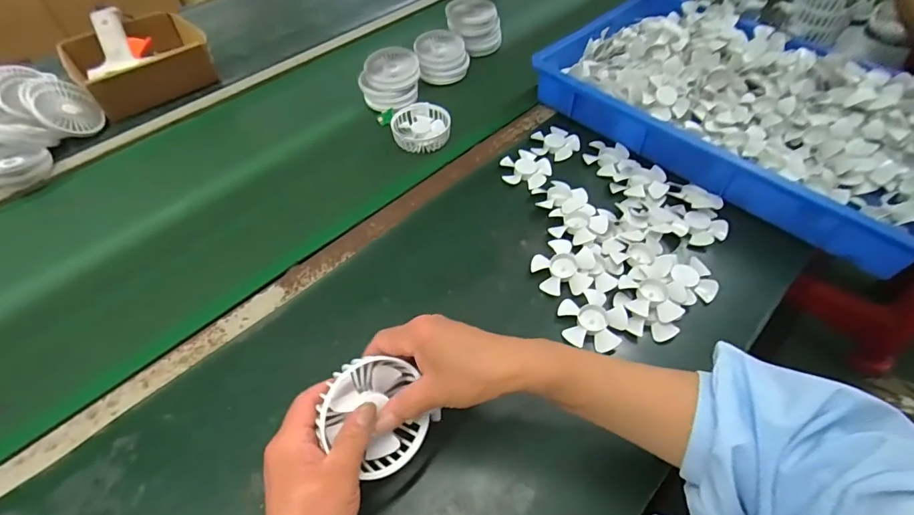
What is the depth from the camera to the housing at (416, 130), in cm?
69.7
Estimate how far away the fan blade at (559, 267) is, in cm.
52.6
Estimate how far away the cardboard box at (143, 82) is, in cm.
79.8
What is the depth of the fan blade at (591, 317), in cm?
48.5
